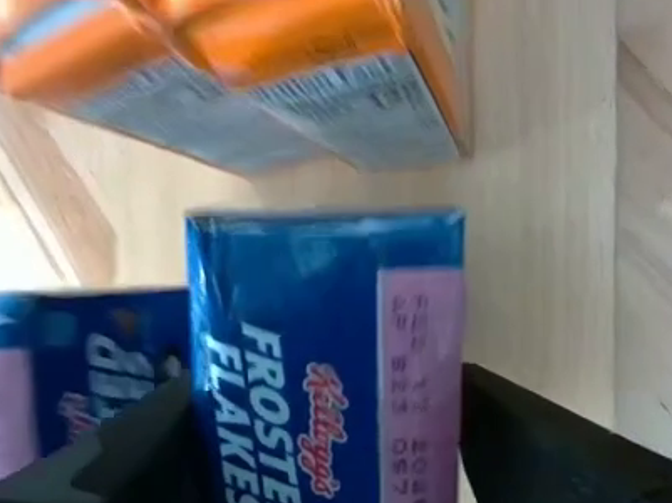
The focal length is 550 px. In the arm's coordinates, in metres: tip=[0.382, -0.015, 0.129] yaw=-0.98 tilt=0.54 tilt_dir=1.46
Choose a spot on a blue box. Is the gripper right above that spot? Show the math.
Blue box: at (322, 391)
Where the gripper would land: (341, 389)
Offset right in the image ≈ 0.008 m, after correcting for the viewing angle (in raw pixels, the point is left of the landing spot)
Offset up in the image ≈ 0.006 m
Image right, in the arm's axes = (cos(yaw), sin(yaw)) = (cos(-0.98), sin(-0.98)) = (0.557, -0.830)
Image up, in the arm's axes = (-sin(yaw), cos(yaw)) = (0.830, 0.557)
Move = offset right × image right + offset up × image up = 0.008 × (0.557, -0.830) + 0.006 × (0.830, 0.557) = (0.009, -0.003) m
New position = tip + move = (0.382, -0.015) + (0.009, -0.003) = (0.391, -0.018) m
Length of the move = √(0.009² + (-0.003)²) = 0.009 m
Lined up (within 0.02 m)? 0.009 < 0.02, so yes
